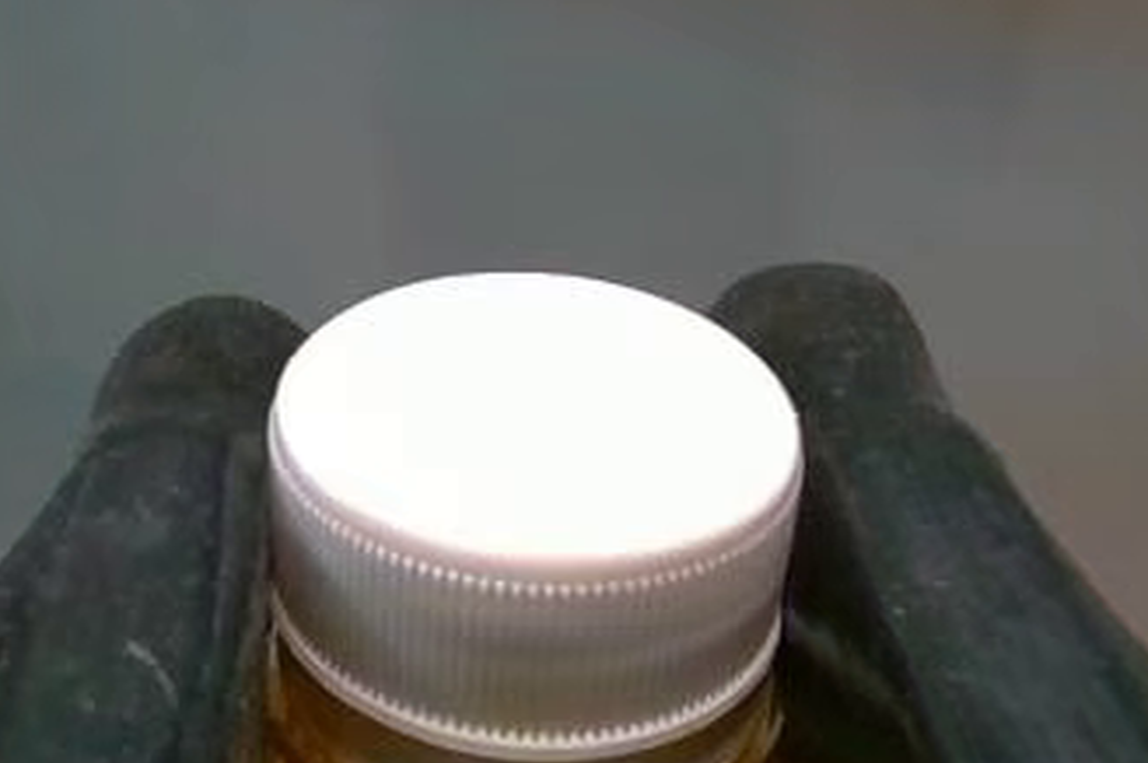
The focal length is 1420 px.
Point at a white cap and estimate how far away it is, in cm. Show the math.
Pixel: (540, 498)
Edge pixels: (271, 519), (792, 519)
Size in pixels = 792 - 271 = 521 px
Real size ≈ 2.6 cm
Depth = focal length * real size / size in pixels = 1420 * 2.6 / 521 = 7.1 cm
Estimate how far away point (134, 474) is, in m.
0.071
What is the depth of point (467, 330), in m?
0.079
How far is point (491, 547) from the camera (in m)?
0.064
